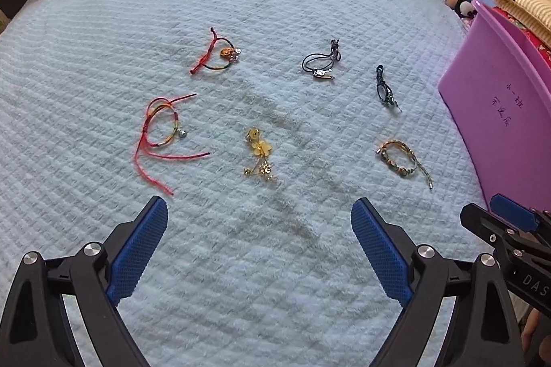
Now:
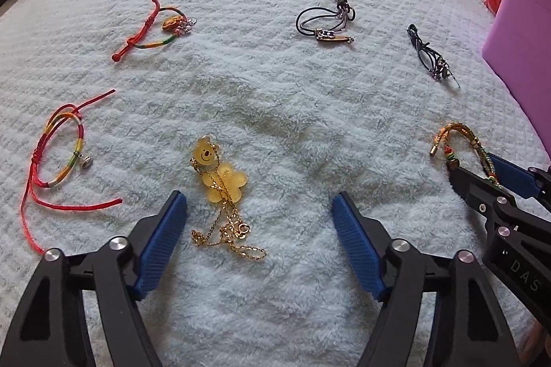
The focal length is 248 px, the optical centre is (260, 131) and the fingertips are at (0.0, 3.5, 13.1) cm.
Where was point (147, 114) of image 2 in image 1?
[218, 111]
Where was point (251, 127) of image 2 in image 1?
[274, 123]
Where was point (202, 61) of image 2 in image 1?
[249, 85]
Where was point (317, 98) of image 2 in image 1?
[307, 112]
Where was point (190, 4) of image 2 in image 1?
[234, 35]
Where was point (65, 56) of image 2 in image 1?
[145, 60]
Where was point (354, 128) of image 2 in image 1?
[324, 128]
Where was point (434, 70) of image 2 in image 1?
[385, 99]
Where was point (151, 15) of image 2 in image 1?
[211, 42]
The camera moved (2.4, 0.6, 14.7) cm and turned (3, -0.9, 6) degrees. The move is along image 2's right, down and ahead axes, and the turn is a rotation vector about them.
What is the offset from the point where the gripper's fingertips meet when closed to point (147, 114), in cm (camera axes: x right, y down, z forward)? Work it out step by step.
In image 1: (218, 111)
Lens distortion: too large to triangulate
Depth by eye ≈ 14.1 cm
Right of the camera ≈ -7.0 cm
Down from the camera ≈ -1.0 cm
From the fingertips = (right, down, depth) - fingertips = (-7.0, -1.0, 14.1) - (0.0, 3.5, 13.1) = (-7.0, -4.5, 1.0) cm
Is that point where the fingertips would close? no
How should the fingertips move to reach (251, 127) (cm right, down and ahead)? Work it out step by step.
In image 1: (274, 123)
Lens distortion: too large to triangulate
Depth by eye ≈ 13.4 cm
Right of the camera = (x - centre x) × depth / focal length = (251 - 260) × 13.4 / 248 = -0.5 cm
Down from the camera = (y - centre y) × depth / focal length = (127 - 131) × 13.4 / 248 = -0.2 cm
From the fingertips = (right, down, depth) - fingertips = (-0.5, -0.2, 13.4) - (0.0, 3.5, 13.1) = (-0.5, -3.7, 0.3) cm
Is that point where the fingertips would close? no
